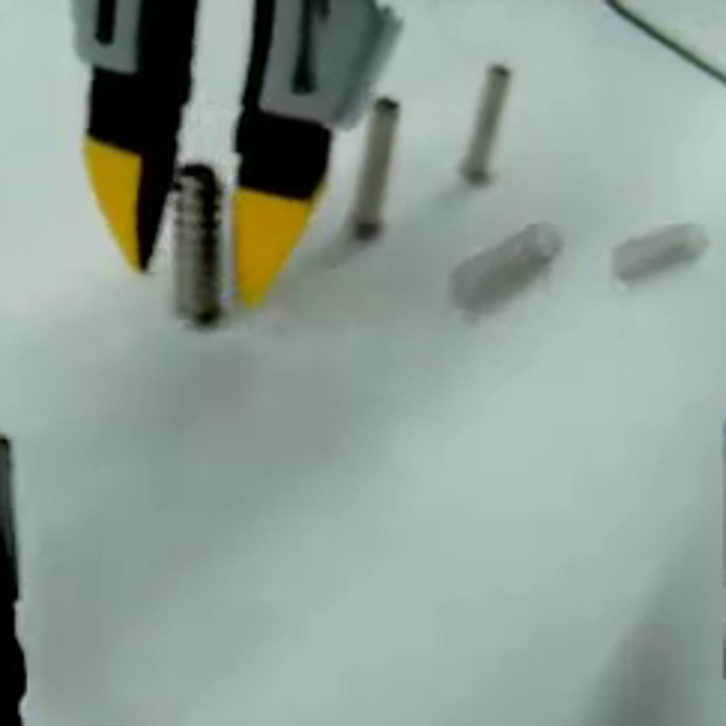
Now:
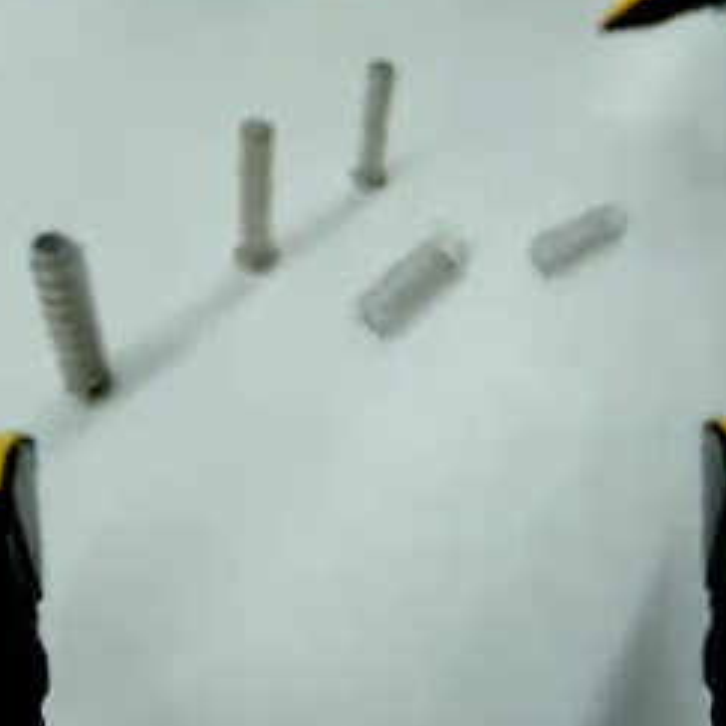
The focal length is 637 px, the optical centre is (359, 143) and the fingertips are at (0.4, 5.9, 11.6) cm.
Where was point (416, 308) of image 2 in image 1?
[504, 296]
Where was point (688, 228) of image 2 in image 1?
out of view
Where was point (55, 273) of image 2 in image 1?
[199, 199]
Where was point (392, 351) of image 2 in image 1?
[478, 330]
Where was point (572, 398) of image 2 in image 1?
[639, 397]
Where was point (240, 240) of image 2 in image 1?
[353, 207]
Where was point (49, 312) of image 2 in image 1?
[183, 234]
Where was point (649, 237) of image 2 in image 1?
[725, 259]
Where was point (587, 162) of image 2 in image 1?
[675, 185]
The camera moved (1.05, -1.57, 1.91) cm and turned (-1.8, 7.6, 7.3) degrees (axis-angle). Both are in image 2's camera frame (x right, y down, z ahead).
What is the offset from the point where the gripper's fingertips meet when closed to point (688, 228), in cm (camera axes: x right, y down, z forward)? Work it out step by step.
Match in image 1: out of view, so can't triangulate
Depth ≈ 28.2 cm
Right of the camera ≈ 16.2 cm
Down from the camera ≈ 4.2 cm
Offset = (right, down, depth) - fingertips = (16.2, 4.2, 28.2) - (0.4, 5.9, 11.6) = (15.8, -1.7, 16.6) cm
Between the fingers? no
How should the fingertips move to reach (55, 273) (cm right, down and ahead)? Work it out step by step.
Match in image 1: (199, 199)
Lens distortion: too large to triangulate
Depth ≈ 14.6 cm
Right of the camera ≈ -7.7 cm
Down from the camera ≈ 3.3 cm
Offset = (right, down, depth) - fingertips = (-7.7, 3.3, 14.6) - (0.4, 5.9, 11.6) = (-8.1, -2.6, 3.0) cm
Between the fingers? no
